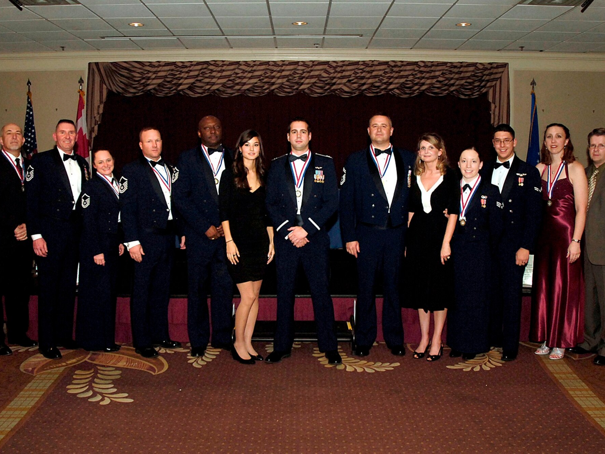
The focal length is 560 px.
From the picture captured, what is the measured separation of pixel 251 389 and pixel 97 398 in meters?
0.91

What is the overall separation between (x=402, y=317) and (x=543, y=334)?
103 centimetres

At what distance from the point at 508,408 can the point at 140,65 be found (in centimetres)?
697

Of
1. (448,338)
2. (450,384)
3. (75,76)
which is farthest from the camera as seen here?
(75,76)

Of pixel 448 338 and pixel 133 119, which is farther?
pixel 133 119

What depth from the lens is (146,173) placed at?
13.2ft

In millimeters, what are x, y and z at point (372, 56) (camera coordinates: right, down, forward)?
(1033, -2503, 8168)

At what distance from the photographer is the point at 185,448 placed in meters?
2.68

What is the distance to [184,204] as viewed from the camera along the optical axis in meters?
3.97

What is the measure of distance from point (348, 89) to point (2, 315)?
560 cm

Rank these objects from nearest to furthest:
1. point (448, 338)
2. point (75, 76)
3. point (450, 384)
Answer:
1. point (450, 384)
2. point (448, 338)
3. point (75, 76)

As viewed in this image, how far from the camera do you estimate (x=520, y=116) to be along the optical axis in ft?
27.6

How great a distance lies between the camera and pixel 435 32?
708 centimetres

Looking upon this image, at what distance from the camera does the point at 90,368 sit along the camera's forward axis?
384 cm

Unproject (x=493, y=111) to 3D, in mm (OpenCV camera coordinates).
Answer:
(2858, -1732, 8304)

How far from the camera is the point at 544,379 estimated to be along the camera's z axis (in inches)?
142

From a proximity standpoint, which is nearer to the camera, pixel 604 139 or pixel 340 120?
pixel 604 139

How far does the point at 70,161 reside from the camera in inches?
163

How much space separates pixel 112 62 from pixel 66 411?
624cm

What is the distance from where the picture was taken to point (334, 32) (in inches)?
282

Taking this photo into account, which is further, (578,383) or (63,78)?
(63,78)

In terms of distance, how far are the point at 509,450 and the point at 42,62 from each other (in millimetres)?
8270

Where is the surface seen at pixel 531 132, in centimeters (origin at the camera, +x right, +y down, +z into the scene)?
(337, -139, 817)
